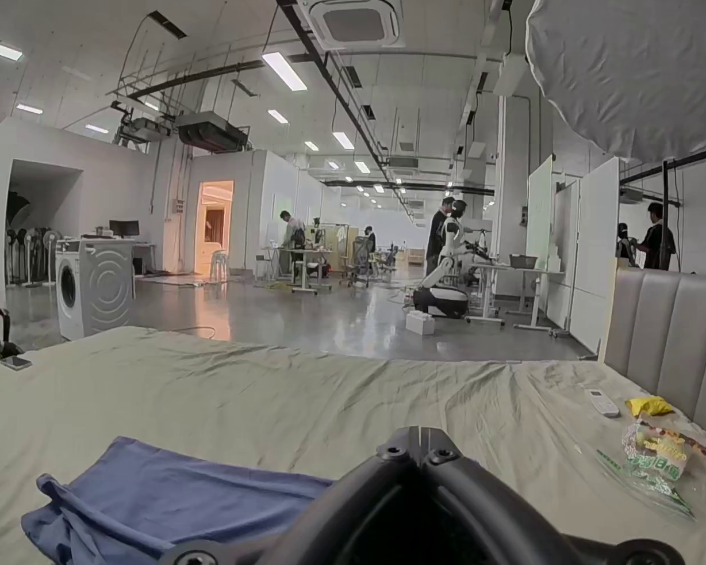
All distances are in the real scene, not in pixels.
The estimated distance from the spot at (633, 143) to the spot at (185, 101) is 8.44 m.
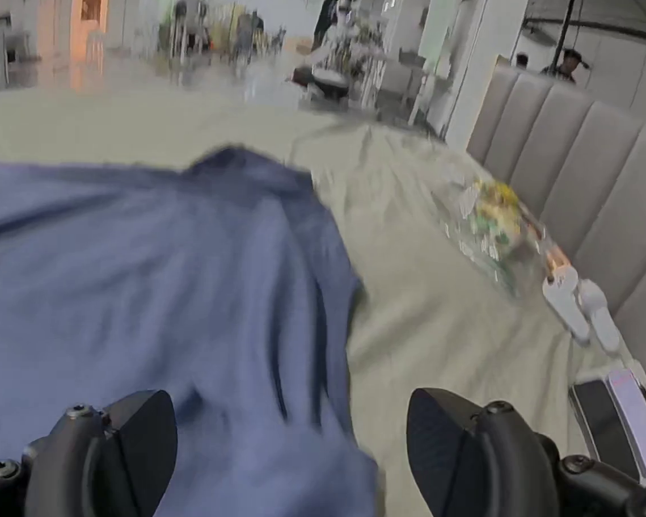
The estimated distance from the spot at (285, 442) to the spot at (269, 57) is 7.21 m.
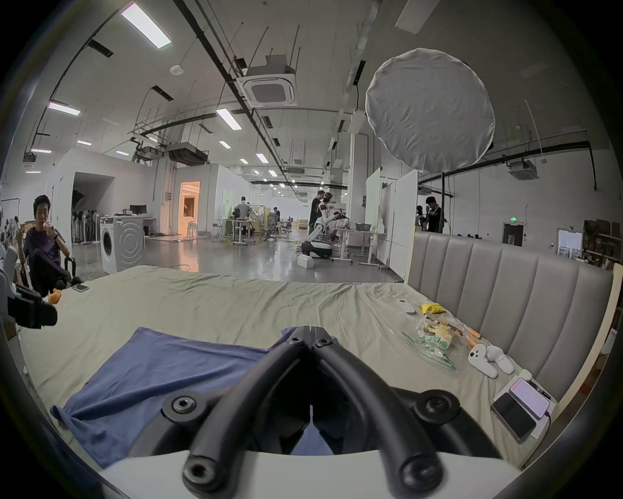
The estimated distance from the spot at (181, 247) to the spot at (420, 360) is 5.72 m.
